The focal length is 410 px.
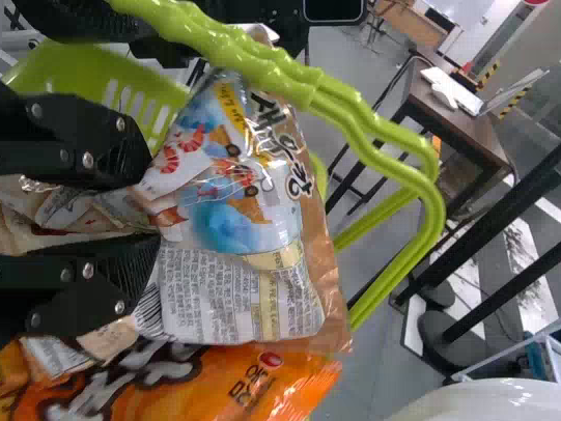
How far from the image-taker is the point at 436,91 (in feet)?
4.131

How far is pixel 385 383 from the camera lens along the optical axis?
5.410ft

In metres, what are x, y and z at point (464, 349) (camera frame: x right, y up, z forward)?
(0.903, -0.689, 1.961)

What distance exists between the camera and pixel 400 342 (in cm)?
186.0

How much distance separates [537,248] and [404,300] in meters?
2.248

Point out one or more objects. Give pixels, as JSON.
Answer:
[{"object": "glossy white-blue bag", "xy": [241, 216]}]

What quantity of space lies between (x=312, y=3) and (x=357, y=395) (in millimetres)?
1545

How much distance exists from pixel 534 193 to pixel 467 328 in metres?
0.691

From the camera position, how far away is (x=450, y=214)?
1.266 meters

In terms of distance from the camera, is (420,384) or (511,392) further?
(420,384)

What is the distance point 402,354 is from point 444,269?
49.3 cm

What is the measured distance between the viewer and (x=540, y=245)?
11.931 ft

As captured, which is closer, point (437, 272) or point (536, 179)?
point (536, 179)

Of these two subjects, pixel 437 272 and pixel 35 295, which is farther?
pixel 437 272

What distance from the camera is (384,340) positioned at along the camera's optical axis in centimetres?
182.8

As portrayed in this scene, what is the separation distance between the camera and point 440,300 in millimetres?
2159

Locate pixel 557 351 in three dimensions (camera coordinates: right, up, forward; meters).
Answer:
(1.063, -0.542, 1.510)

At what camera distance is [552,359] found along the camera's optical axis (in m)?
1.447
